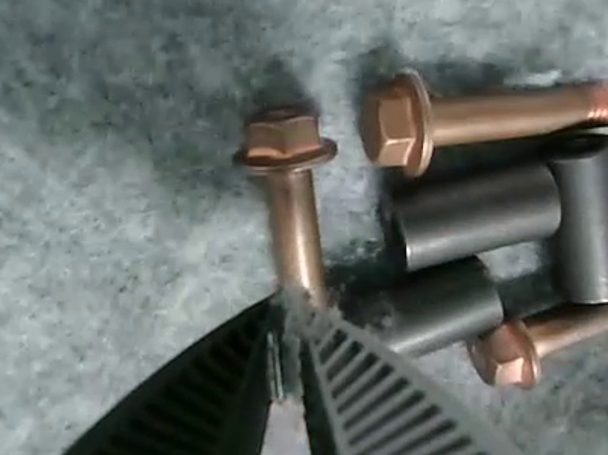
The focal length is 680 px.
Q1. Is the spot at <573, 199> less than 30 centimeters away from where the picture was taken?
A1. Yes

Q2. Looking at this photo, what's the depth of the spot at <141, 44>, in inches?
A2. 5.1 inches

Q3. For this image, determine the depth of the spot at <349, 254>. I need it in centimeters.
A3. 14.7 centimeters

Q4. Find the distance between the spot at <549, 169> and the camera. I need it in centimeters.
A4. 14.0 centimeters

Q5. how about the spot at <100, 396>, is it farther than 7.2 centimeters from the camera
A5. Yes

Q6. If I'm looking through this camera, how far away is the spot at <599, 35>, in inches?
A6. 5.7 inches

